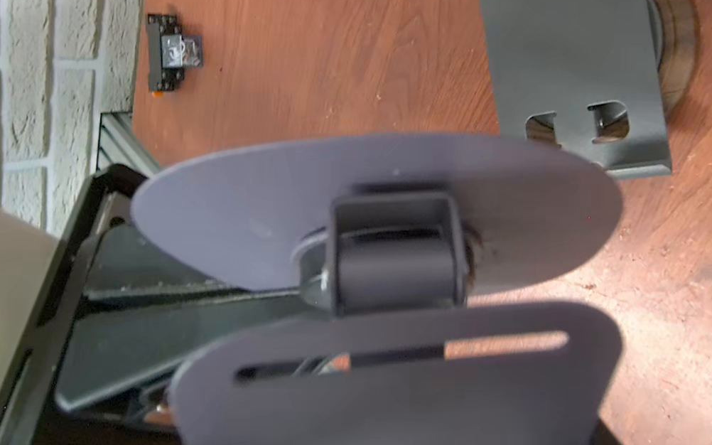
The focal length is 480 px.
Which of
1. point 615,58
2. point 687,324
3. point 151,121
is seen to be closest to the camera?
point 615,58

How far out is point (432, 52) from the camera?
0.854 feet

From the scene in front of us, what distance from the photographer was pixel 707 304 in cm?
19.1

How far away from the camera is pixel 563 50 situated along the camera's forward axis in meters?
0.185

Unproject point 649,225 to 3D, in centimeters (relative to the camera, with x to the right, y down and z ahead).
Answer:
(13.0, 0.1, 20.0)

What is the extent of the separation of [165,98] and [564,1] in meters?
0.421

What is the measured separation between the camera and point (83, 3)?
1.818 feet

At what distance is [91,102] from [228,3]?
32.7 cm

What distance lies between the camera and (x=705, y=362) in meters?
0.197

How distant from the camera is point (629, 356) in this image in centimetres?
22.0

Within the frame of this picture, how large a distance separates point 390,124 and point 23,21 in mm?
470

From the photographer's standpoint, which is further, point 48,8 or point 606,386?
point 48,8

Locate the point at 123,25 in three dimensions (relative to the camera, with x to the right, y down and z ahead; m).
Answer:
(-0.278, -0.226, 0.589)

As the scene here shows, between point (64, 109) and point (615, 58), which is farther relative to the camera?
point (64, 109)

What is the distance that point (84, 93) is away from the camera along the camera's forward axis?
24.30 inches

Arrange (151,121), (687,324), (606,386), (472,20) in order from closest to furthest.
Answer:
1. (606,386)
2. (687,324)
3. (472,20)
4. (151,121)

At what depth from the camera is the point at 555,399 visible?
6.7 cm

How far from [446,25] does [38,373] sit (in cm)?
21.9

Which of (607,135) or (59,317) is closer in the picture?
(59,317)

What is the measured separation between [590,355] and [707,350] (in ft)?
0.593

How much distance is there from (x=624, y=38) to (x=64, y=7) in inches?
23.31

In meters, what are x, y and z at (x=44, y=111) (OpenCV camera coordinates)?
(-0.368, -0.127, 0.605)

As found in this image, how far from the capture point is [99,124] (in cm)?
65.2
